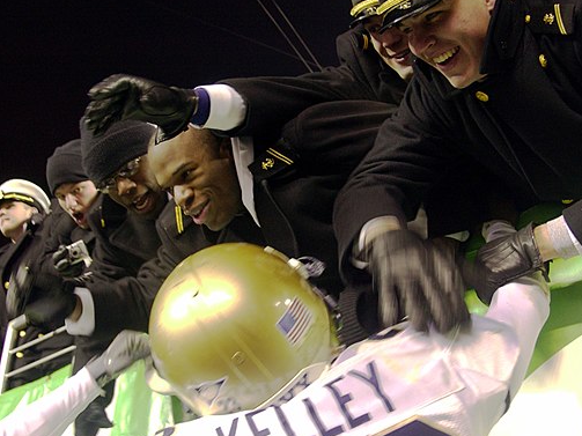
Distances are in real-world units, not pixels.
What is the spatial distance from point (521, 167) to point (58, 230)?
216 cm

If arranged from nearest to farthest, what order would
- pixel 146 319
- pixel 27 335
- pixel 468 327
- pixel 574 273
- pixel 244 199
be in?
pixel 468 327 → pixel 574 273 → pixel 244 199 → pixel 146 319 → pixel 27 335

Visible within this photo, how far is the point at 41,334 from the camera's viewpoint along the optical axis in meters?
3.21

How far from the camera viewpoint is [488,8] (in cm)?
140

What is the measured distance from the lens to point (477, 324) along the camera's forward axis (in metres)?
1.14

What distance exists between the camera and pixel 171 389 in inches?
50.1

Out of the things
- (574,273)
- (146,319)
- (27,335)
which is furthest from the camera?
(27,335)

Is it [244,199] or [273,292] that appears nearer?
[273,292]

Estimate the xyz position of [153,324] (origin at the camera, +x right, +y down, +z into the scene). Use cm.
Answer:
(-21, 16, 125)

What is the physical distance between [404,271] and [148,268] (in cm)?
122

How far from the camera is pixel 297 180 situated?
1806 millimetres

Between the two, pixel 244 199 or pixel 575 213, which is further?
pixel 244 199

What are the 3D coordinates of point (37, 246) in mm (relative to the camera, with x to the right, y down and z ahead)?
(-1038, 118, 3323)

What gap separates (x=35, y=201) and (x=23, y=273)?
1989 mm

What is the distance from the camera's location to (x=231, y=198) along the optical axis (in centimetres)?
182

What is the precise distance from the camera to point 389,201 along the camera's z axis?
1.47 meters

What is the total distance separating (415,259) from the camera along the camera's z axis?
1225mm

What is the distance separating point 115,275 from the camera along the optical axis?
2.60 metres

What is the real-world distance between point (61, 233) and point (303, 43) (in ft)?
5.59

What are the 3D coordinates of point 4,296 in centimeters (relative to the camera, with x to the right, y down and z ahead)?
(-126, 34, 354)

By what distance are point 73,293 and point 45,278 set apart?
140 millimetres

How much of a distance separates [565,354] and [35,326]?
3.92 feet
